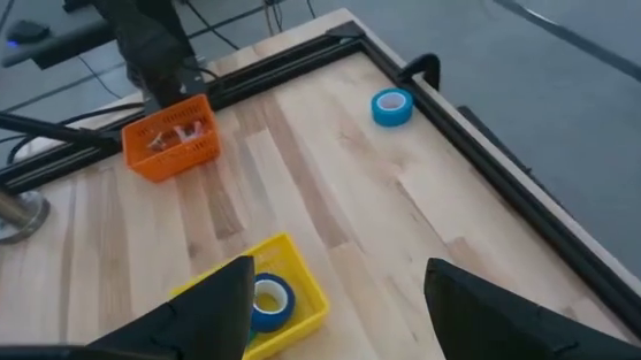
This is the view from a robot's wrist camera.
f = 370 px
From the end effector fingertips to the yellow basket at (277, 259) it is 347 mm.
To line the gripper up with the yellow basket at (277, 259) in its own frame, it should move 44 mm to the left and 160 mm down.
